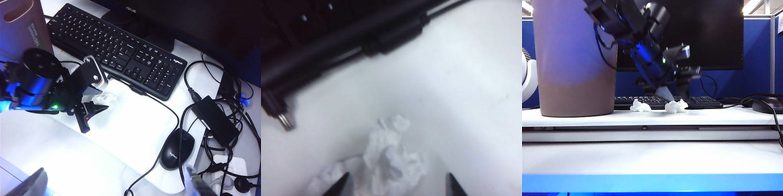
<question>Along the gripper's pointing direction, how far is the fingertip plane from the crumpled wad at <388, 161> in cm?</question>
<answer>1.2 centimetres</answer>
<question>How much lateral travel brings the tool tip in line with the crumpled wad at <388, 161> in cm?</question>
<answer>Left 0.6 centimetres</answer>
